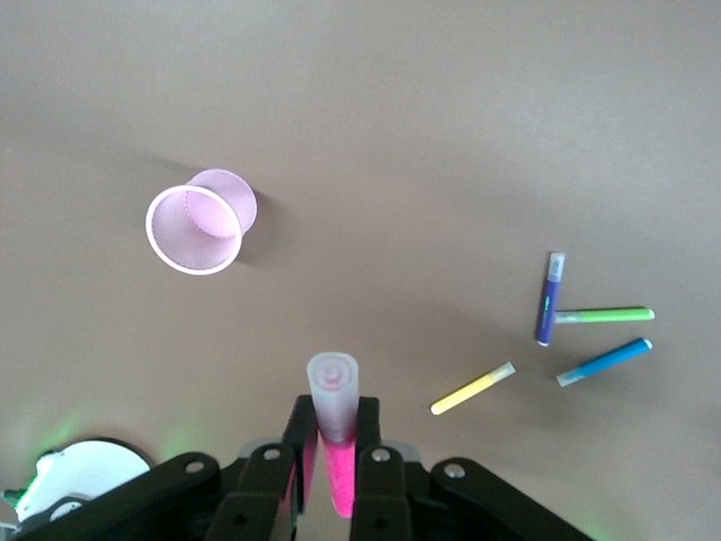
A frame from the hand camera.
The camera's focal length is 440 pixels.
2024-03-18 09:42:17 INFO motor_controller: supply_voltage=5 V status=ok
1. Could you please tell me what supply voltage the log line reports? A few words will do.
It reports 5 V.
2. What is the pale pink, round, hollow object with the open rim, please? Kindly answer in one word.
Cup
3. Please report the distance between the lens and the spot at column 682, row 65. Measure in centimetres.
45.5 cm
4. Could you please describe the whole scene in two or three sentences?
A black gripper reaches in from the bottom of the view, holding a marker between its jaws above a plain greyish-brown surface. Several other markers lie on the right side, and a pale pink mesh-like cup stands on the left. Part of a white and dark object with a green glow is visible in the lower left corner.
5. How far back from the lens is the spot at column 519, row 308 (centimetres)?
57.3 cm
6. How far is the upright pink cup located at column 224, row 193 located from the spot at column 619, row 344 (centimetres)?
55.0 cm
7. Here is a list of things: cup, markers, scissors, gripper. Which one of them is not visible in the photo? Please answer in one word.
Scissors
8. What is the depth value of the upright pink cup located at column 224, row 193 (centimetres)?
43.4 cm
